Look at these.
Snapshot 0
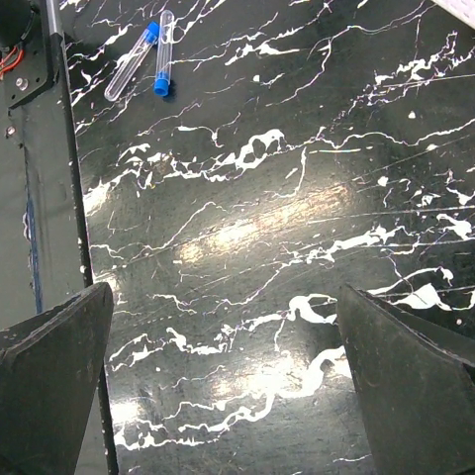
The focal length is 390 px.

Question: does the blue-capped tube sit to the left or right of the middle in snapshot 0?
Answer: left

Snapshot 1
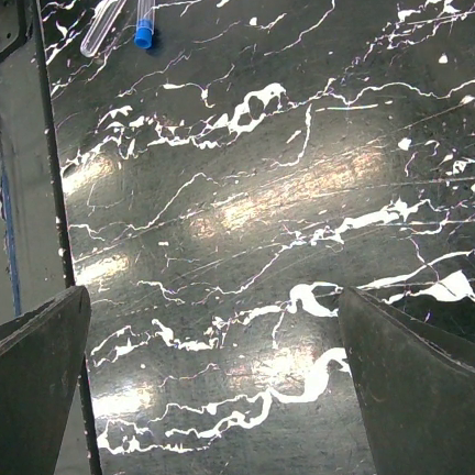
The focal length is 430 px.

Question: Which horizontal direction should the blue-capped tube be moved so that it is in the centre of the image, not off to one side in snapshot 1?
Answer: right

